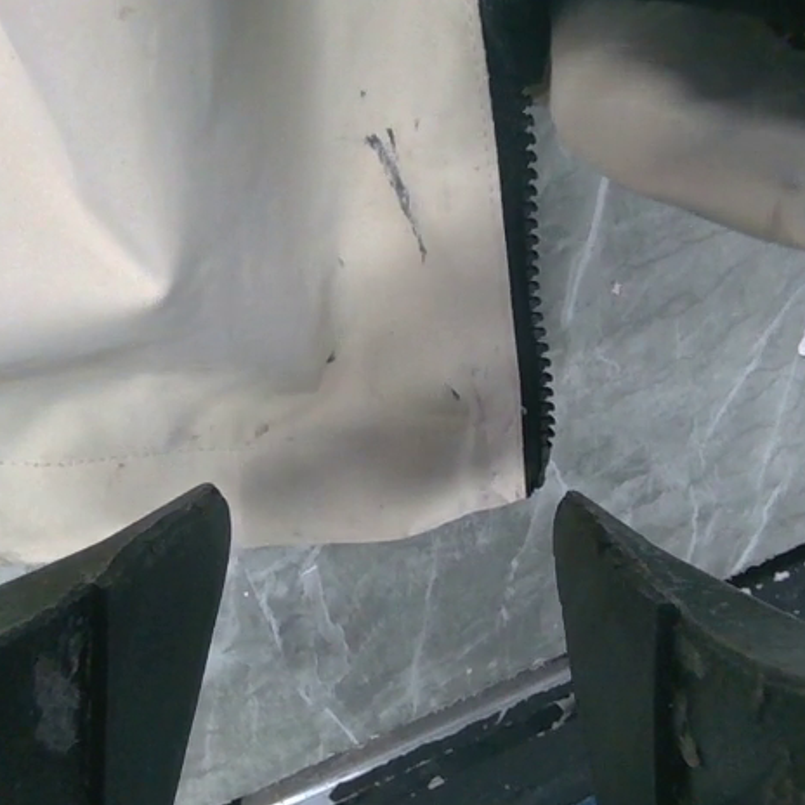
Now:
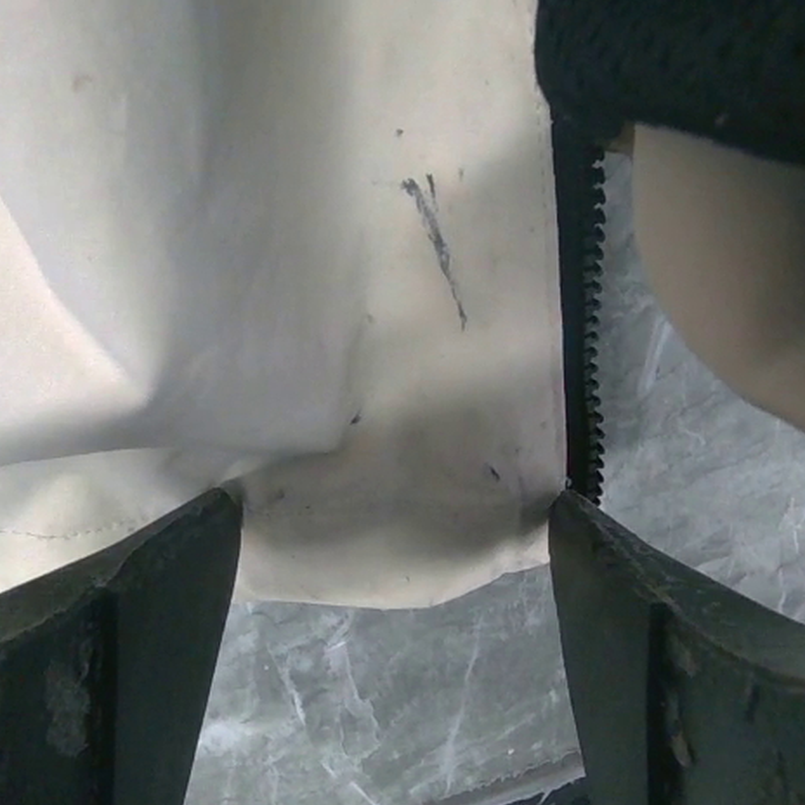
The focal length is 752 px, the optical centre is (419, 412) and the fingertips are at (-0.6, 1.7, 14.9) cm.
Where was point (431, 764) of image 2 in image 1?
[398, 687]
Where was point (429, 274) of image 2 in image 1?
[392, 218]
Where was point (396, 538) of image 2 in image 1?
[370, 470]
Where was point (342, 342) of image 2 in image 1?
[319, 281]
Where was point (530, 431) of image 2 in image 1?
[485, 354]
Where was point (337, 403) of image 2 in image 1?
[315, 341]
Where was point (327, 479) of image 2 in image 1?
[307, 414]
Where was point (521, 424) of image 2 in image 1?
[477, 347]
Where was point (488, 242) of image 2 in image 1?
[441, 182]
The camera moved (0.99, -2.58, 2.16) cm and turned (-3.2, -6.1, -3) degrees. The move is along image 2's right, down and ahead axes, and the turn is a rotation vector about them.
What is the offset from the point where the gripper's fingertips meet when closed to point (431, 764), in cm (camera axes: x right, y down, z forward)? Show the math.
Match in image 1: (398, 687)
Lens distortion: small
Without the rotation = (398, 687) rotated by (3.2, 6.1, 3) degrees = (465, 641)
Disparity in y = 641 - 764 = -123 px
Pixels from centre = 641 - 412 = 229 px
Depth = (focal length * move down - pixels from centre * move ahead) / disparity = (752 * (-2.58) - 229 * 2.16) / (-123) = (-1940.16 - 494.64) / (-123) = -2434.8 / (-123) = 19.8 cm
Right of the camera = (x - centre x) * depth / focal length = (431 - 419) * 19.8 / 752 = 0.3 cm
Down from the camera = (y - centre y) * depth / focal length = (764 - 412) * 19.8 / 752 = 9.3 cm
Offset = (right, down, depth) - fingertips = (0.3, 9.3, 19.8) - (-0.6, 1.7, 14.9) = (0.9, 7.6, 4.9) cm
Between the fingers? no
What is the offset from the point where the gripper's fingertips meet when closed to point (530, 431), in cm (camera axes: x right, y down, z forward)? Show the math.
Match in image 1: (485, 354)
Lens distortion: small
Without the rotation = (485, 354) rotated by (3.2, 6.1, 3) degrees = (572, 316)
Disparity in y = 316 - 431 = -115 px
Pixels from centre = 316 - 412 = -96 px
Depth = (focal length * move down - pixels from centre * move ahead) / disparity = (752 * (-2.58) - (-96) * 2.16) / (-115) = (-1940.16 - (-207.36)) / (-115) = -1732.8 / (-115) = 15.1 cm
Right of the camera = (x - centre x) * depth / focal length = (530 - 419) * 15.1 / 752 = 2.2 cm
Down from the camera = (y - centre y) * depth / focal length = (431 - 412) * 15.1 / 752 = 0.4 cm
Offset = (right, down, depth) - fingertips = (2.2, 0.4, 15.1) - (-0.6, 1.7, 14.9) = (2.8, -1.3, 0.2) cm
Between the fingers? maybe
